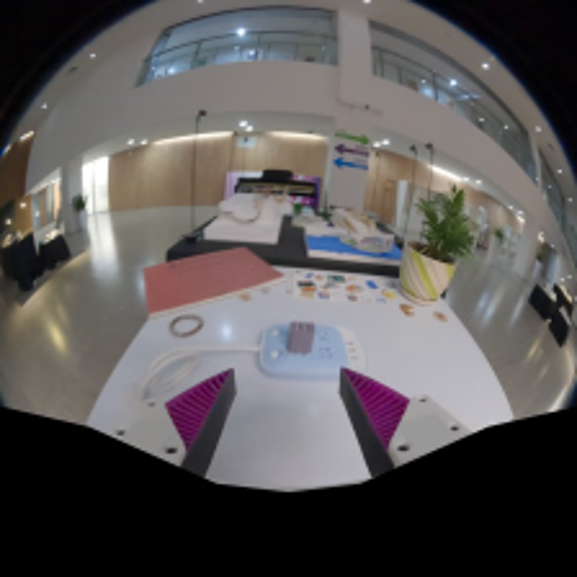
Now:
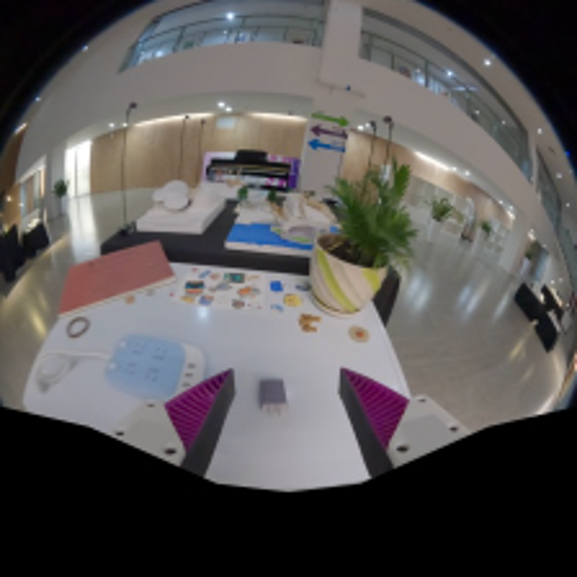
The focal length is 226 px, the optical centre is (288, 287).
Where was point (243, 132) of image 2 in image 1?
[263, 151]
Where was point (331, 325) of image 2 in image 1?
[421, 311]
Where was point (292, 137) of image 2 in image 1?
[312, 156]
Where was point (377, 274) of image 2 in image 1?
[452, 269]
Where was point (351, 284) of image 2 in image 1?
[438, 277]
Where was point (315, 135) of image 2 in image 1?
[339, 153]
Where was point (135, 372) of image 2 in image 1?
[306, 353]
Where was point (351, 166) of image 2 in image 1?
[370, 182]
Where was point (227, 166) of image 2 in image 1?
[255, 184]
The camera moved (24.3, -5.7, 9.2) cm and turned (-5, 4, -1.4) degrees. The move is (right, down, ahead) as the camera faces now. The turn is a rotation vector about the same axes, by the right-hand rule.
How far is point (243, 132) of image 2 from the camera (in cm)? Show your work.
In image 1: (263, 151)
Lens distortion: too large to triangulate
Estimated depth ≈ 443.0 cm
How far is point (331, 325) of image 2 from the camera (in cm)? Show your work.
In image 1: (421, 311)
Lens distortion: too large to triangulate
Estimated depth ≈ 49.9 cm
